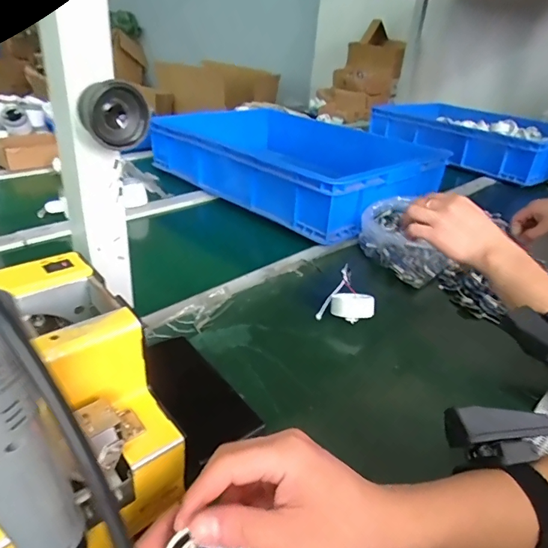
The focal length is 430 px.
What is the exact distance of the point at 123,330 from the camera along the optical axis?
29.4 centimetres

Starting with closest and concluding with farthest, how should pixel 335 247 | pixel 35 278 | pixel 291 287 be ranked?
pixel 35 278 < pixel 291 287 < pixel 335 247

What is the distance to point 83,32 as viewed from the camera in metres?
0.329

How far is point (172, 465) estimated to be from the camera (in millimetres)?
300

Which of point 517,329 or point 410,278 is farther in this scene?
point 410,278

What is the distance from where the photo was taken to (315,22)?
2.532 m

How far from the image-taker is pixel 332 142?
117.4cm

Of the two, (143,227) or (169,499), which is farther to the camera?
(143,227)

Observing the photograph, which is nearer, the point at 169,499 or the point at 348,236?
the point at 169,499

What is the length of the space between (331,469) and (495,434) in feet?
0.429

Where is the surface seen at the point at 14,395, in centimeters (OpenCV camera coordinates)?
(-9.3, 4.4, 15.2)

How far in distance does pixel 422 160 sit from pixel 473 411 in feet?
2.551

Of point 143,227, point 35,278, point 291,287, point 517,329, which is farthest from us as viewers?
point 143,227

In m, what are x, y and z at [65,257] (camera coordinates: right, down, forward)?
(-0.175, -0.014, 0.359)

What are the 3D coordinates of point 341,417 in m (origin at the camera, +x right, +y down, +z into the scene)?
(0.067, 0.141, 0.419)

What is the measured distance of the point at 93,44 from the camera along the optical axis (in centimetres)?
33.7

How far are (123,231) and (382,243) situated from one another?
1.422 feet

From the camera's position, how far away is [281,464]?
0.835ft

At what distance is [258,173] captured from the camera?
0.795m

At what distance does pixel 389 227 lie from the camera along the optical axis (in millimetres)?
816

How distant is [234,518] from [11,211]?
1044 millimetres

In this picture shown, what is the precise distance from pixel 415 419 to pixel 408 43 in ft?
6.951

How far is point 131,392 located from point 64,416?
0.692ft
